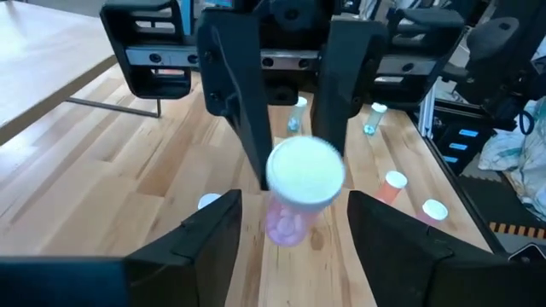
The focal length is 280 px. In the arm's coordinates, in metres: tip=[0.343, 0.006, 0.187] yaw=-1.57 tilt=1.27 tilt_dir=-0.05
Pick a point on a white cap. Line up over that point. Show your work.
White cap: at (305, 167)
Going straight down, the gripper lands at: (300, 203)
Gap right in the image ≈ -0.005 m
Gap up in the image ≈ -0.009 m, after correcting for the viewing angle (in raw pixels, the point is above the landing spot)
Image right, in the arm's axes = (cos(yaw), sin(yaw)) = (cos(-1.57), sin(-1.57)) = (0.001, -1.000)
Image up, in the arm's axes = (-sin(yaw), cos(yaw)) = (1.000, 0.001)
Move = gap right · image right + gap up · image up = -0.005 · (0.001, -1.000) + (-0.009) · (1.000, 0.001) = (-0.009, 0.005) m
Target = tip + move = (0.343, 0.006) + (-0.009, 0.005) = (0.334, 0.011) m
Length of the move = √((-0.009)² + 0.005²) = 0.010 m
Lined up before moving (within 0.02 m)? 0.010 < 0.02, so yes
